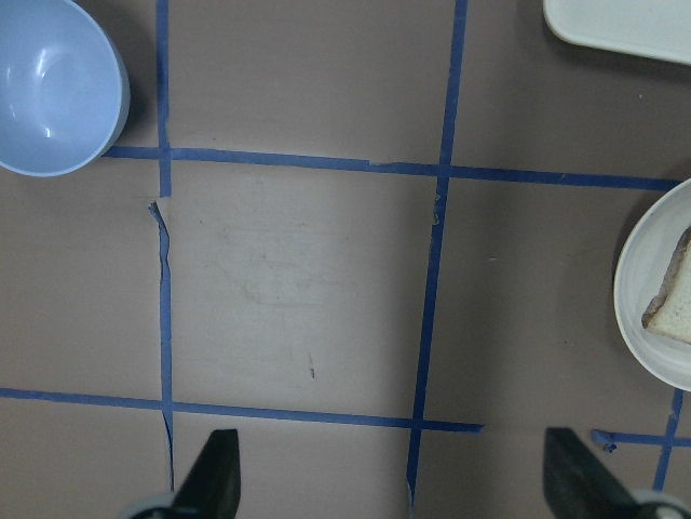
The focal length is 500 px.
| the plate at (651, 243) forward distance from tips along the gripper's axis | 27.8 cm |
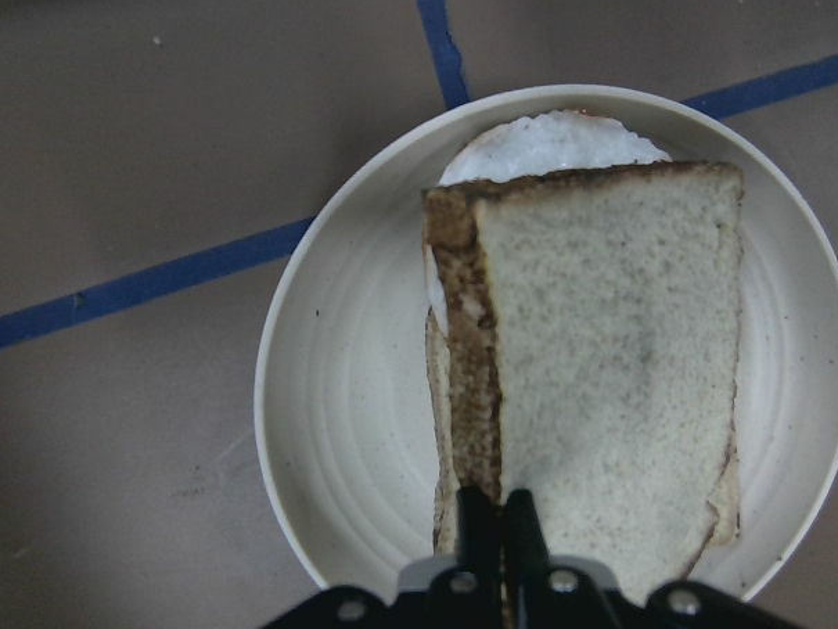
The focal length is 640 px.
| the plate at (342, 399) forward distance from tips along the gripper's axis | 5.8 cm |
